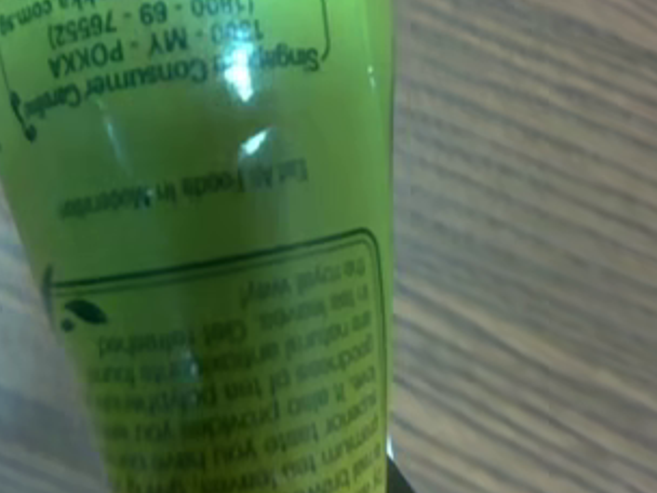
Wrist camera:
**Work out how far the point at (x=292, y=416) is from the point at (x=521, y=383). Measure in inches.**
About 7.1 inches.

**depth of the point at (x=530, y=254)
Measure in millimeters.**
About 232 millimeters.

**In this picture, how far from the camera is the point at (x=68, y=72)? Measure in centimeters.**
About 5.5 centimeters.

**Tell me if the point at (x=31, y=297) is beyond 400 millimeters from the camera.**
No.

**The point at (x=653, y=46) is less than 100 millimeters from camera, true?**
No.

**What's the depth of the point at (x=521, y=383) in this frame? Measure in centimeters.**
About 22.6 centimeters.

